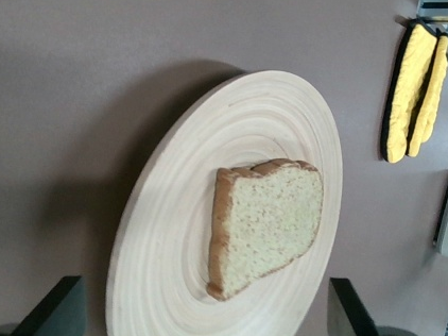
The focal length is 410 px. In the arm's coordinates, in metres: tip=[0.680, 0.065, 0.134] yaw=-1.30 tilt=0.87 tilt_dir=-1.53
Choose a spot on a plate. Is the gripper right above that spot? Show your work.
Plate: pixel (167, 312)
Spot straight below the gripper: (46, 213)
Error right in the image ~ 0.072 m
Error up in the image ~ -0.105 m
Image right, in the arm's axes = (cos(yaw), sin(yaw)) = (cos(-1.30), sin(-1.30)) = (0.267, -0.964)
Image up, in the arm's axes = (-sin(yaw), cos(yaw)) = (0.964, 0.267)
Move = error right * image right + error up * image up = 0.072 * (0.267, -0.964) + (-0.105) * (0.964, 0.267) = (-0.082, -0.097) m
Target = tip + move = (0.680, 0.065) + (-0.082, -0.097) = (0.598, -0.032) m
Length of the move = sqrt((-0.082)**2 + (-0.097)**2) = 0.127 m
Lined up (within 0.02 m)? 0.127 >= 0.02, so no
